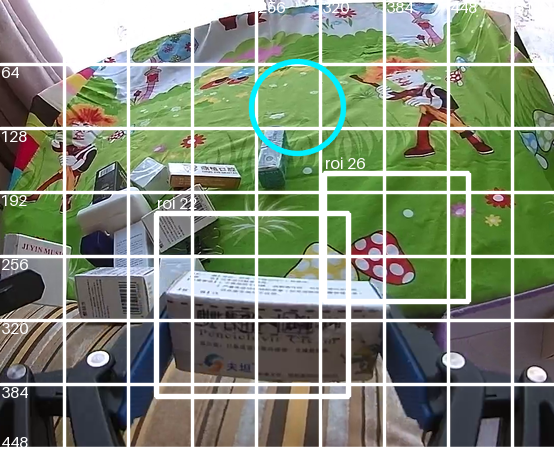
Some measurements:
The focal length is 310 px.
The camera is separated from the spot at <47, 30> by 0.549 meters.
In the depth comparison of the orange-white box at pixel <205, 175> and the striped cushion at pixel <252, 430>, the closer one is the striped cushion.
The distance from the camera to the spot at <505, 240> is 0.241 meters.
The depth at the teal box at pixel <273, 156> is 0.327 meters.
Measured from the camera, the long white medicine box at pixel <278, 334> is 0.097 meters away.
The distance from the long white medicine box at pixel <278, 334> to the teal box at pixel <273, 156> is 0.254 meters.
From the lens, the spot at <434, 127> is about 0.348 meters away.
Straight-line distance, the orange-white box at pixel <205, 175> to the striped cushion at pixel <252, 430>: 0.256 meters.
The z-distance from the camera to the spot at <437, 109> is 0.368 meters.
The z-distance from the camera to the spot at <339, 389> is 0.156 meters.
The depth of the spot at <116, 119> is 0.561 meters.
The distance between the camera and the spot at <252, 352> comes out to 0.099 meters.
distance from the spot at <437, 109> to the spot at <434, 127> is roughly 0.044 meters
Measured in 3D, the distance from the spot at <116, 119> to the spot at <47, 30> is 0.421 meters.
